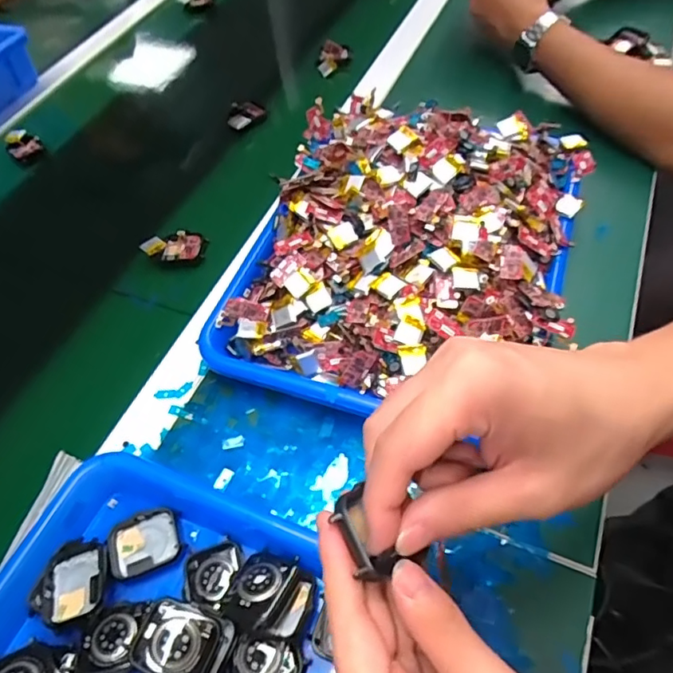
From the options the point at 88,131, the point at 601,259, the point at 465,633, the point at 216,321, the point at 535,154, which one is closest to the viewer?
the point at 465,633

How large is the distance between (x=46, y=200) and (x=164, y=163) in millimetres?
277

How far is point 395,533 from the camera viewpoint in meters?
0.21

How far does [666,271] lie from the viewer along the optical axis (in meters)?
0.67

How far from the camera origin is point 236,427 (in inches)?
15.55

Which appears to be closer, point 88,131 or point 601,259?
point 601,259

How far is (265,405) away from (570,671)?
0.826 feet

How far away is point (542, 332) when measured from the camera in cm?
37.3

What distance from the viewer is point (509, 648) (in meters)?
0.30

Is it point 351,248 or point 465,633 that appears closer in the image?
point 465,633

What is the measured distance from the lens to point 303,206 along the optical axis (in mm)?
439

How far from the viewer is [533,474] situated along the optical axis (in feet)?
0.66

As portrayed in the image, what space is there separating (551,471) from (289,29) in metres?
1.27

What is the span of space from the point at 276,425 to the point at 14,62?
24.33 inches

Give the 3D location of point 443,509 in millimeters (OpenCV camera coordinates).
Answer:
(43, 69, 212)

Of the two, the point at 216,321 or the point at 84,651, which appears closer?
the point at 84,651

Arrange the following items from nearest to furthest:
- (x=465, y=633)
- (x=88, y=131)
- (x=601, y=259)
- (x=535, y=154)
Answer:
(x=465, y=633)
(x=535, y=154)
(x=601, y=259)
(x=88, y=131)

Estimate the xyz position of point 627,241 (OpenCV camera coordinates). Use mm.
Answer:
(313, -102, 572)

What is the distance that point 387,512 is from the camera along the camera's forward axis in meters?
0.21

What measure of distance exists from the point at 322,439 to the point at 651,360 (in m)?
0.22

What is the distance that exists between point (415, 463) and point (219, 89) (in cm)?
134.2

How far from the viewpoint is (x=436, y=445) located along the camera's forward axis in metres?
0.20

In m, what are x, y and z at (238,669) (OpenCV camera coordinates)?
(-0.054, 0.183, 0.293)
